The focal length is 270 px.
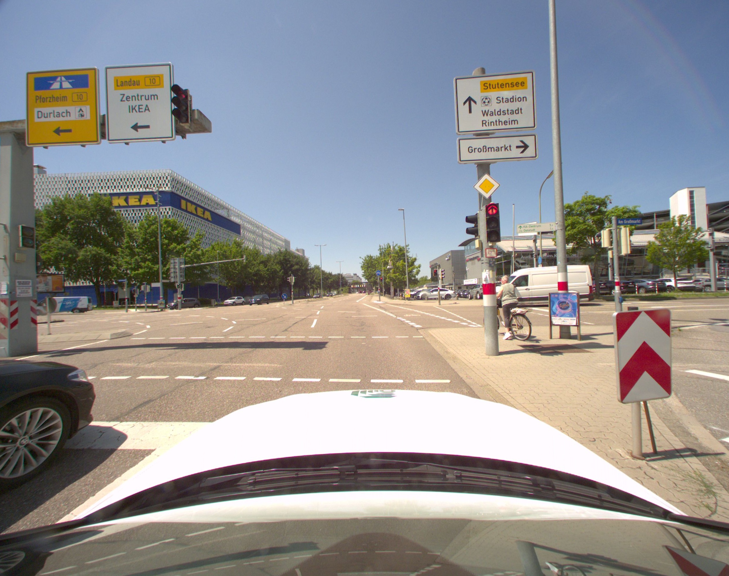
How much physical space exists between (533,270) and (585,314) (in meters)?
5.21

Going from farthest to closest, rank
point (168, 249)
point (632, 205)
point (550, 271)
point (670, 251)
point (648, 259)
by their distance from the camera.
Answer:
point (168, 249) → point (648, 259) → point (670, 251) → point (632, 205) → point (550, 271)

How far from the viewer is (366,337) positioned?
27.8 feet

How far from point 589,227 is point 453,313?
39.9 ft

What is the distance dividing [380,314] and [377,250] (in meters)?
51.6

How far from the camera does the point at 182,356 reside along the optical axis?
636 cm

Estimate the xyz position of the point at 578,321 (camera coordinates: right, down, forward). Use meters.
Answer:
(8.08, 1.34, 10.52)

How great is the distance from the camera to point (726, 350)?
5.77 metres

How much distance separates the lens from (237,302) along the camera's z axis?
47505 millimetres

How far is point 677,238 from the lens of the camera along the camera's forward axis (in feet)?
78.9

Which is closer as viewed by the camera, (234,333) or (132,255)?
(234,333)

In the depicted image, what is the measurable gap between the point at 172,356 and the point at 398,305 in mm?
19499

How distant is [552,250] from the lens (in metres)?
41.6

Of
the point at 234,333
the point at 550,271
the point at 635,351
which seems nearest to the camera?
the point at 635,351

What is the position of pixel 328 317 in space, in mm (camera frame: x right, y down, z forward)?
(-2211, 1640, 14756)

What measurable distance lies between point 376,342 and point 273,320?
7.85m

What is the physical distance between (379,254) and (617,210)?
50.3m

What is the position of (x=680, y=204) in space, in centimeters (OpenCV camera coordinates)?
(8690, -2244, 7622)

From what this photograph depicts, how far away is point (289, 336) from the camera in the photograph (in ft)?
28.6

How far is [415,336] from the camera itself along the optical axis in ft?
27.6

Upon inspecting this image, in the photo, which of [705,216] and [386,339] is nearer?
[386,339]

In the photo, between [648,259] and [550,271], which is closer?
[550,271]

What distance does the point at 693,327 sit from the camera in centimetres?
848
